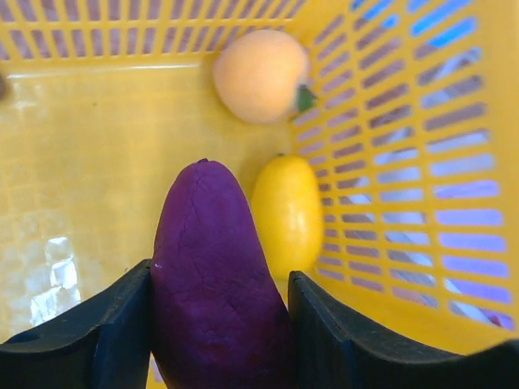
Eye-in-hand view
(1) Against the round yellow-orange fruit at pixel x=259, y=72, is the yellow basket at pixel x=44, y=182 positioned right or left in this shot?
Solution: Left
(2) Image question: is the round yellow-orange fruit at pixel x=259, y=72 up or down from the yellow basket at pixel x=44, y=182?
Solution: Up
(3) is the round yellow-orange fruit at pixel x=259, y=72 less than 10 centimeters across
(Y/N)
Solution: Y
